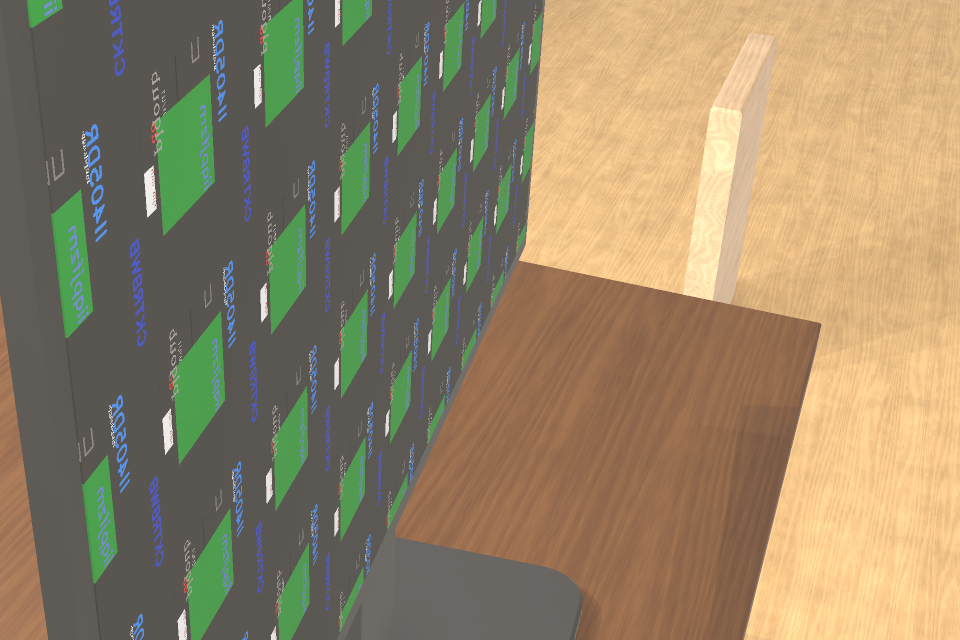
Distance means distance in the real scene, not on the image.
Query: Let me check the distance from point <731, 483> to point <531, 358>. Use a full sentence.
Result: Taking depth into account, point <731, 483> and point <531, 358> are 18.0 cm apart.
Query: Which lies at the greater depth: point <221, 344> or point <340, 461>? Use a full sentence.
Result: Depth comparison of point <221, 344> and point <340, 461>: the farther is point <340, 461>.
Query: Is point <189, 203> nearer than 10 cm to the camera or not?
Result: No
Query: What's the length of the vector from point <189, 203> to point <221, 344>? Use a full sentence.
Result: Point <189, 203> and point <221, 344> sit about 5.2 cm from each other.
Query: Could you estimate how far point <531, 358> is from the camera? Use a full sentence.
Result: Measured from the camera, point <531, 358> is 100.0 cm away.
